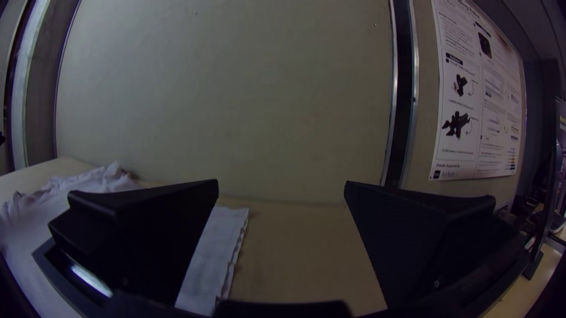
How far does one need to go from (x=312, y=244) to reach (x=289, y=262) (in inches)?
3.11

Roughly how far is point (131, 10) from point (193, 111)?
0.53m

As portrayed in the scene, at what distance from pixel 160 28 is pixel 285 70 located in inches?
18.06

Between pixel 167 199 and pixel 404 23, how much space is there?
0.81 metres

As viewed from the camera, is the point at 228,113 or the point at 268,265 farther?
the point at 228,113

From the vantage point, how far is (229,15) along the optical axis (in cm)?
54.1

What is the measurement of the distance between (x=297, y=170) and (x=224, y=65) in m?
0.38

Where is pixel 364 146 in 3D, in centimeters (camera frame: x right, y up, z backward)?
(25.4, -3.9, -58.8)

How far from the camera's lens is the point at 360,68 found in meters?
0.57

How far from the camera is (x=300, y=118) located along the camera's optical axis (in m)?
0.57

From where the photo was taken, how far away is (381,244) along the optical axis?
67 millimetres

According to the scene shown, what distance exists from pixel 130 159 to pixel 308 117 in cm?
61.6

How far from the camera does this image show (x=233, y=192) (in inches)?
22.79

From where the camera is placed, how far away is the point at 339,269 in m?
0.29

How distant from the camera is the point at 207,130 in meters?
0.56

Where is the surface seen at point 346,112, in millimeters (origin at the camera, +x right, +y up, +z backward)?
(192, 64, -578)

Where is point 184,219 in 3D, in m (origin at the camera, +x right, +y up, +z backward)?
(-0.039, -0.034, -0.070)

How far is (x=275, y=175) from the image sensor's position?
58.1 centimetres

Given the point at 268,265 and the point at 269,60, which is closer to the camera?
the point at 268,265

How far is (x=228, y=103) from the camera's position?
56.2 centimetres
